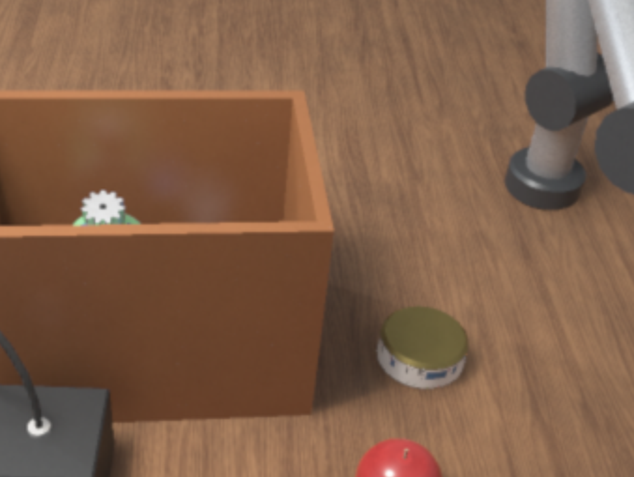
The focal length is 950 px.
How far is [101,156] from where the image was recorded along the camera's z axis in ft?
2.899

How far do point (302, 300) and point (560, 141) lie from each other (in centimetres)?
46.1

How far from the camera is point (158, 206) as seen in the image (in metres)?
0.929

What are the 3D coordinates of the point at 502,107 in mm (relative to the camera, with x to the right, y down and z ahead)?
(250, -176, 1310)

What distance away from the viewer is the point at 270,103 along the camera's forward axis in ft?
2.858

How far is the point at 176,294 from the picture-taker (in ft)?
2.466

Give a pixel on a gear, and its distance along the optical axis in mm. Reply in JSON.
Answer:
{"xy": [103, 210], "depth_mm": 839}

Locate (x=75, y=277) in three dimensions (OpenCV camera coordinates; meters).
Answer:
(-0.186, 0.030, 0.727)

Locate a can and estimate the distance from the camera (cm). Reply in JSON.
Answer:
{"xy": [421, 346], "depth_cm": 90.0}

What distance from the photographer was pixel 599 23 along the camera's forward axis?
0.816 metres

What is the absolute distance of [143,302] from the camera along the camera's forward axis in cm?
75.2

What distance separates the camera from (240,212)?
3.106 ft

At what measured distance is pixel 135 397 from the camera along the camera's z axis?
2.704 ft
